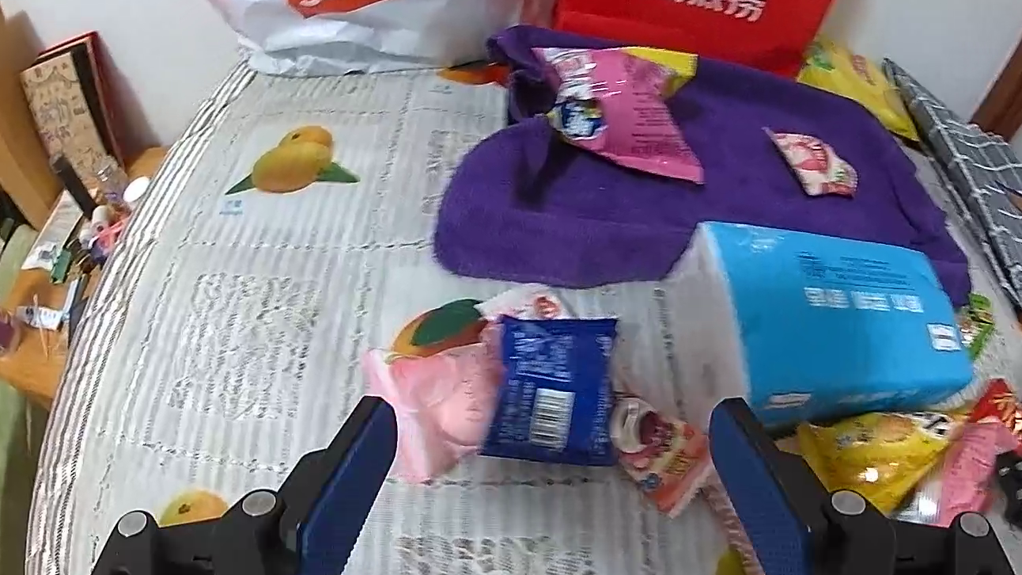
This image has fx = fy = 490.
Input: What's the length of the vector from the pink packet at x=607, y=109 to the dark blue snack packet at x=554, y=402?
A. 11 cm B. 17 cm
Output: B.
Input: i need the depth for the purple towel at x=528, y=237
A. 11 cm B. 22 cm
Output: B.
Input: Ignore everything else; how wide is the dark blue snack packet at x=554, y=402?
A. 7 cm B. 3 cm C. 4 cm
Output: C.
